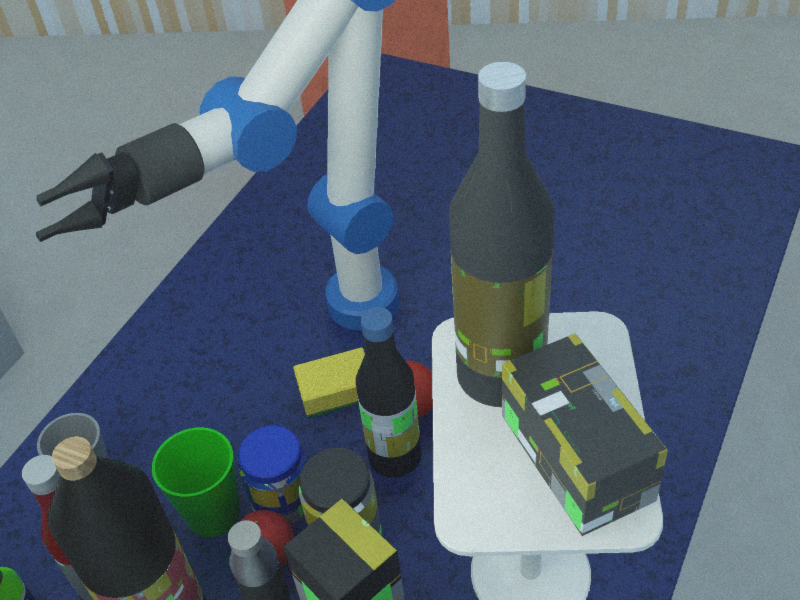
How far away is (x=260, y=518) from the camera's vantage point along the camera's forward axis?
3.319 ft

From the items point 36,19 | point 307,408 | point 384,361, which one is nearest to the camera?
point 384,361

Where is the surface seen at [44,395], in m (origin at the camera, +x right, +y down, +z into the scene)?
(-0.858, 0.231, 2.411)

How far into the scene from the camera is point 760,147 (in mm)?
1431

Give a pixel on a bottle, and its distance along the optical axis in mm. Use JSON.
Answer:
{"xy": [116, 529], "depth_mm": 800}

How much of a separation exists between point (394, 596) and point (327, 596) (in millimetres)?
82

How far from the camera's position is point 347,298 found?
1239 millimetres

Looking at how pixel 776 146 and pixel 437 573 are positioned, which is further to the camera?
pixel 776 146

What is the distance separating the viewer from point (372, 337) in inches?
37.40

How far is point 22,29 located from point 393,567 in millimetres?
3201

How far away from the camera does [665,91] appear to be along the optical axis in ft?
9.989

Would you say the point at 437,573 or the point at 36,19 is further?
the point at 36,19

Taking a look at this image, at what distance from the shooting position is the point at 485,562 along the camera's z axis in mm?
1015

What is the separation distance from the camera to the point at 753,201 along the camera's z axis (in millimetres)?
1357

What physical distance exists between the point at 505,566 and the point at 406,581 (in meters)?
0.102

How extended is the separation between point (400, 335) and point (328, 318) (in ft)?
0.321

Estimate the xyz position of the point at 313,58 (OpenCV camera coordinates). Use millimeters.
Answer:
(-84, -235, 970)

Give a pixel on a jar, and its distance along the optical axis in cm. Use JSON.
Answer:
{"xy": [273, 471], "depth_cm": 100.3}

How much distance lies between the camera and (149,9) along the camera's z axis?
3.412 meters
